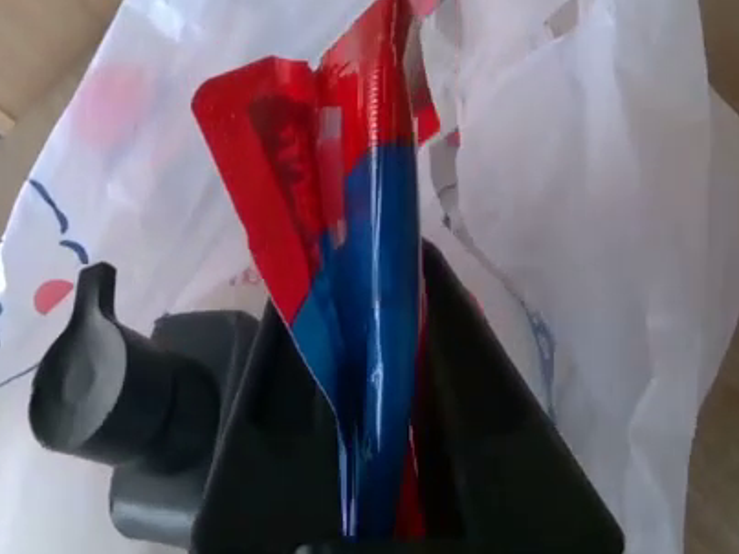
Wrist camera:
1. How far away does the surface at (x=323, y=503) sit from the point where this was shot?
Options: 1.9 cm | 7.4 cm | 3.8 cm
7.4 cm
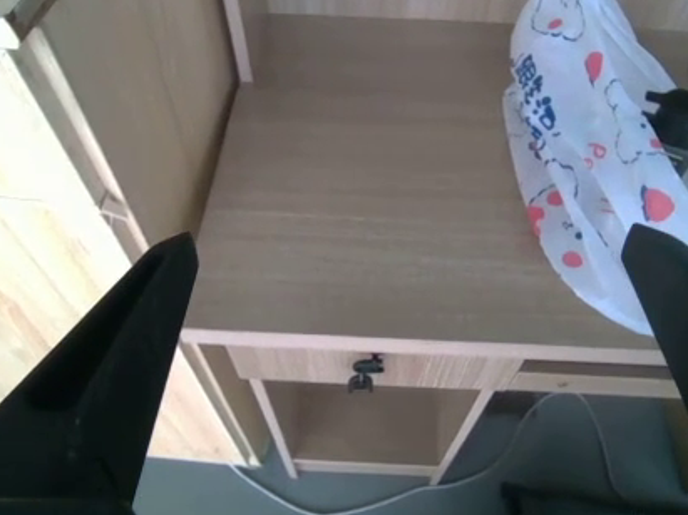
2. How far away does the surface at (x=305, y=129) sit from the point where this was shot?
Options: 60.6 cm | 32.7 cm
60.6 cm
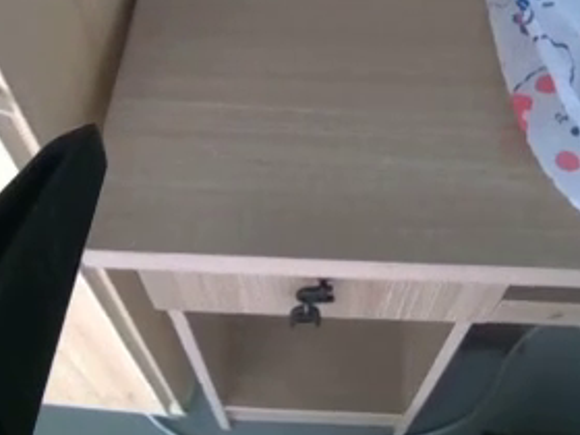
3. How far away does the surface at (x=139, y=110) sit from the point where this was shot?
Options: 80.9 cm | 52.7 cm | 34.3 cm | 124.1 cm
52.7 cm
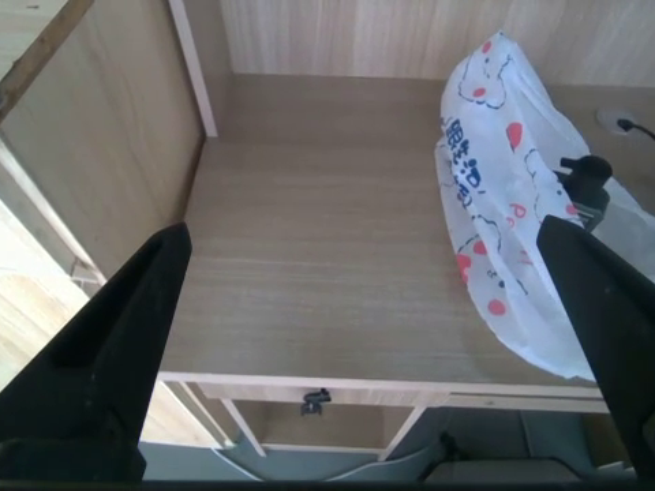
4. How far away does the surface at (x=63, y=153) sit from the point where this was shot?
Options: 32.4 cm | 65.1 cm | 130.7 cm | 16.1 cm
32.4 cm
